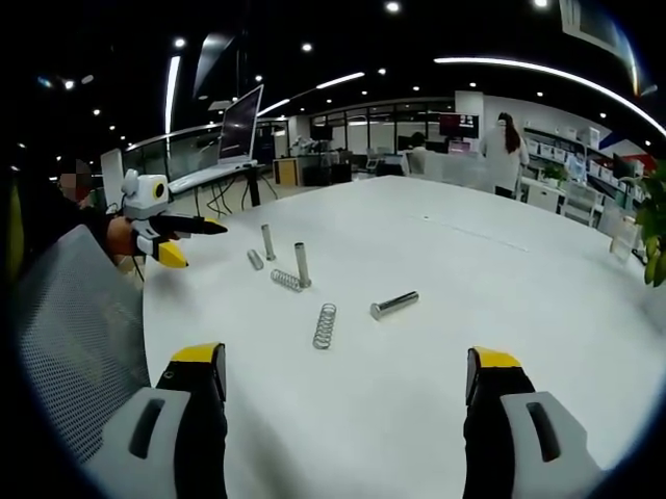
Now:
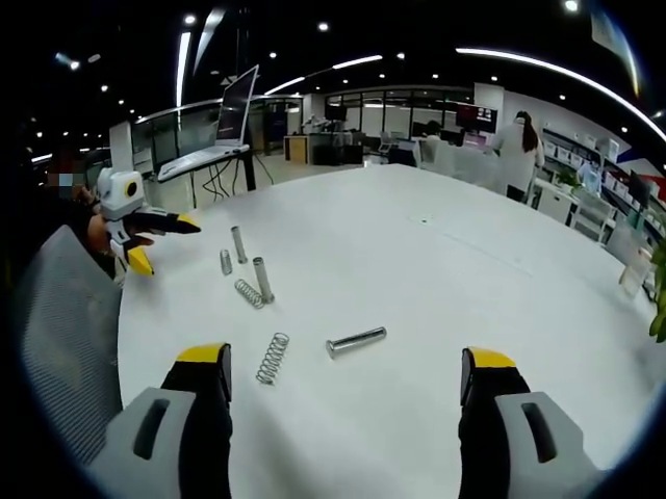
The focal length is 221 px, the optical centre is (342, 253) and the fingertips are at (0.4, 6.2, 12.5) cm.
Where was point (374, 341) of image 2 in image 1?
[410, 304]
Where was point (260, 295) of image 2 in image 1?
[299, 280]
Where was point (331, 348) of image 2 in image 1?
[377, 310]
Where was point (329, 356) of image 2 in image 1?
[374, 318]
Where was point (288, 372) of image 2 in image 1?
[340, 336]
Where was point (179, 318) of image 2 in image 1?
[214, 309]
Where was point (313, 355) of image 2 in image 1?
[360, 319]
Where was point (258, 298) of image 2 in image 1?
[297, 283]
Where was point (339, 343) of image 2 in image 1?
[383, 306]
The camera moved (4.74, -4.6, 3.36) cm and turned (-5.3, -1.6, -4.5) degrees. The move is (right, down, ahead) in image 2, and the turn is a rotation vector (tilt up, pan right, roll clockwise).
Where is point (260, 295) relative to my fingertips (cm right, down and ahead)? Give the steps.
Same point in image 1: (299, 280)
Lens distortion: too large to triangulate
Estimated depth ≈ 24.5 cm
Right of the camera ≈ -9.6 cm
Down from the camera ≈ 5.0 cm
Offset = (right, down, depth) - fingertips = (-9.6, 5.0, 24.5) - (0.4, 6.2, 12.5) = (-10.0, -1.2, 12.0) cm
Between the fingers? no
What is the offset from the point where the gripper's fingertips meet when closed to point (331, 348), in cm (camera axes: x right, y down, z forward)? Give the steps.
Same point in image 1: (377, 310)
Lens distortion: too large to triangulate
Estimated depth ≈ 18.7 cm
Right of the camera ≈ -1.0 cm
Down from the camera ≈ 8.6 cm
Offset = (right, down, depth) - fingertips = (-1.0, 8.6, 18.7) - (0.4, 6.2, 12.5) = (-1.4, 2.4, 6.2) cm
Between the fingers? no
